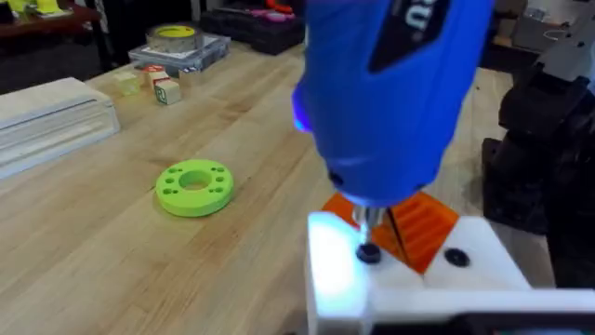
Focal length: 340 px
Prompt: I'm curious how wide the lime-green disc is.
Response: Approximately 86 mm.

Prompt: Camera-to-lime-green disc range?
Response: Approximately 419 mm.

